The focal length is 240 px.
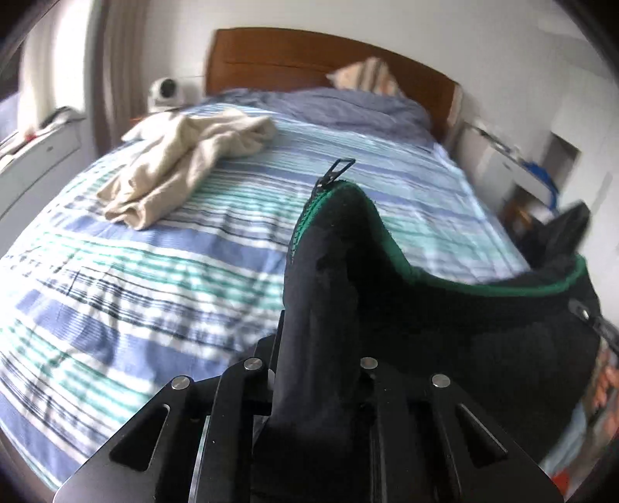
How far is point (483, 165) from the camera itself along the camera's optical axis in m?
1.245

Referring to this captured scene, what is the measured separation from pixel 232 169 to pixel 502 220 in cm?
213.1

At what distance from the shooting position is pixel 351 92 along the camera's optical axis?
1.151 metres

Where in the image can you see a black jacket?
[445,329]

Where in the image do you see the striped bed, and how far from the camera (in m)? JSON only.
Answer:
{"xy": [155, 271], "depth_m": 0.300}

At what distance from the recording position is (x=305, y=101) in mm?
1177

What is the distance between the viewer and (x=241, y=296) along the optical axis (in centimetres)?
31.3

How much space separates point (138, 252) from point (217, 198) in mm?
203

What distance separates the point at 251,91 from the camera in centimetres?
122.8

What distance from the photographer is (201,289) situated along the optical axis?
0.301m

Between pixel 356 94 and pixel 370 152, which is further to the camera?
pixel 356 94

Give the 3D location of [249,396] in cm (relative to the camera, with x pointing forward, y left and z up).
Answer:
(6.7, 1.9, -4.6)

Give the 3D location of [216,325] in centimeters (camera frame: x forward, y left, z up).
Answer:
(27.2, 11.3, -8.7)

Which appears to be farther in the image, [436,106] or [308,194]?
[436,106]

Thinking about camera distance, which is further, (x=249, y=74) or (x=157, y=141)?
(x=249, y=74)

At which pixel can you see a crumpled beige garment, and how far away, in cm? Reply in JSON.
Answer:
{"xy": [186, 159], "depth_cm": 49.3}

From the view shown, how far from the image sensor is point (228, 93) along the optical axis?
3.970ft

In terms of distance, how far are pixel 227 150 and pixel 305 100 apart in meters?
0.901

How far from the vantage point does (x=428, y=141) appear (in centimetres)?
115.4

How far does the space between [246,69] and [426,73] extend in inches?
47.69
